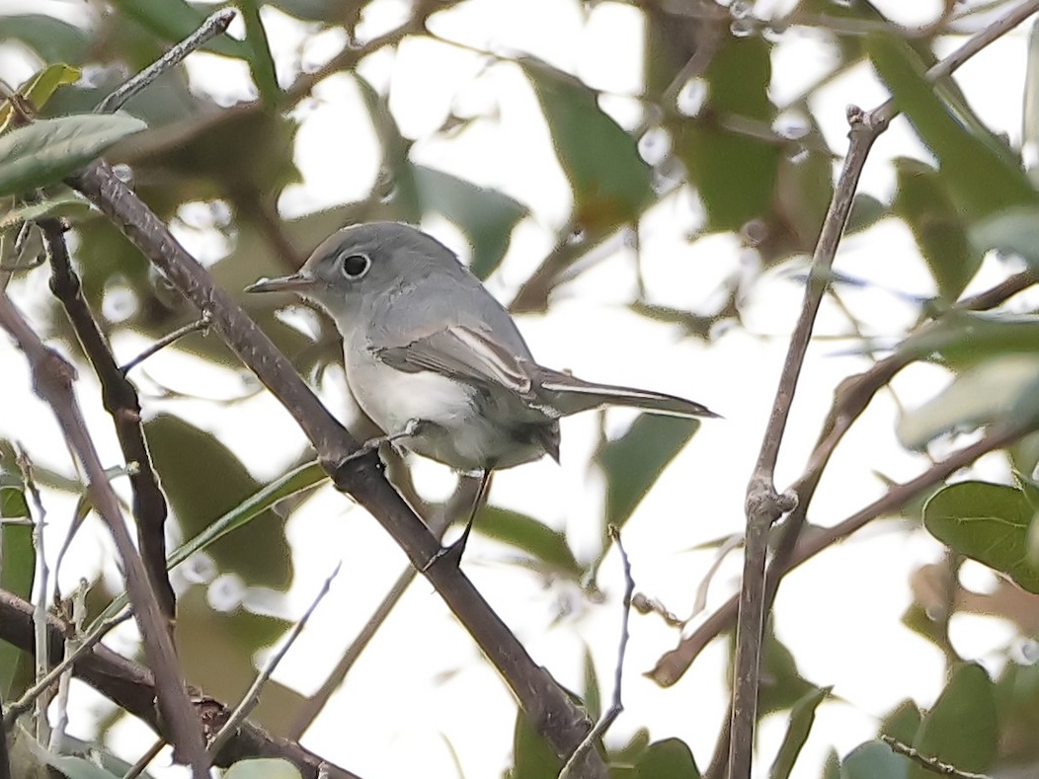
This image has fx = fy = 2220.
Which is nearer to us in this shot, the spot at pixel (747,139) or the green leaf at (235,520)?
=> the green leaf at (235,520)
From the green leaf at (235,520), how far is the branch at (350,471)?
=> 0.029 m
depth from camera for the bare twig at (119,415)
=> 0.401 m
